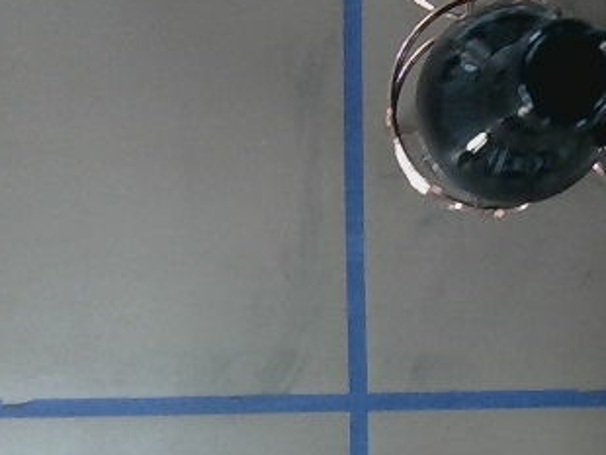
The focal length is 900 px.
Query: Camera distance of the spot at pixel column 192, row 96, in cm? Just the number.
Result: 48.6
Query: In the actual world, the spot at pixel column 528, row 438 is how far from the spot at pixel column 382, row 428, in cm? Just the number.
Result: 7.9
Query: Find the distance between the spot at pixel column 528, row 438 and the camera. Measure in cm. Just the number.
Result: 46.7
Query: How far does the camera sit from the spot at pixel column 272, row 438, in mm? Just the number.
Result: 483
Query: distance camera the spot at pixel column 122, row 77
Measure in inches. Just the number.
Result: 19.3
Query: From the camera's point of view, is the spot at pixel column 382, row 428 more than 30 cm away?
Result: yep
